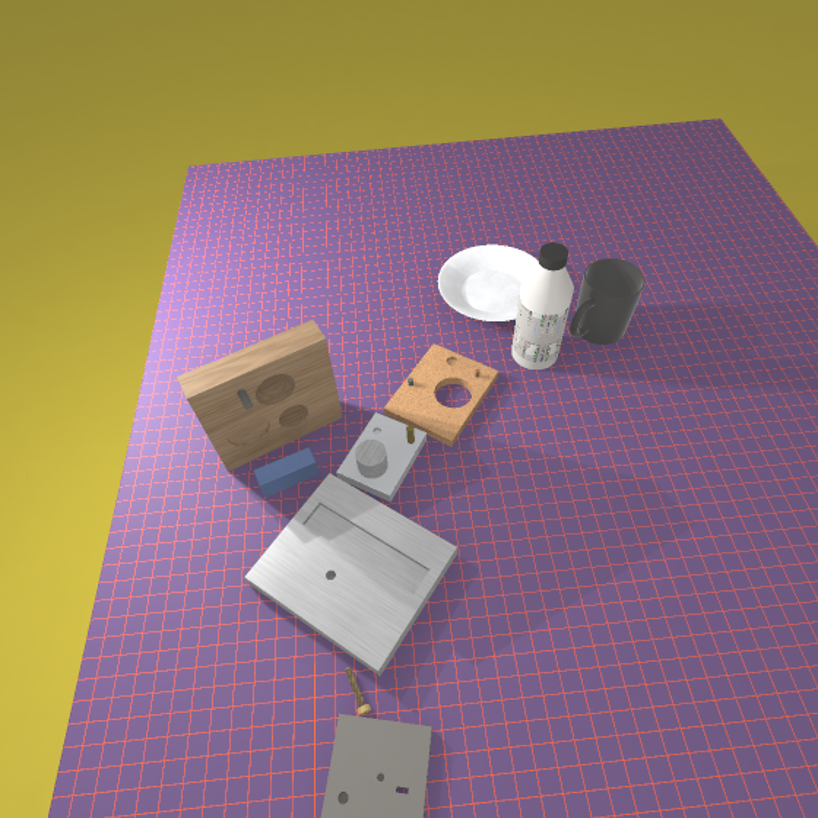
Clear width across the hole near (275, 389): 1.7 inches
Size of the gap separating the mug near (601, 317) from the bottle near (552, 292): 0.3 inches
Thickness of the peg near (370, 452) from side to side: 1.3 inches
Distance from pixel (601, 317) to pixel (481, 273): 7.7 inches
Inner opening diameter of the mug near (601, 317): 2.7 inches
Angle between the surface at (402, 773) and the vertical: 90 deg
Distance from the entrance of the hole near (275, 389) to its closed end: 0.9 inches
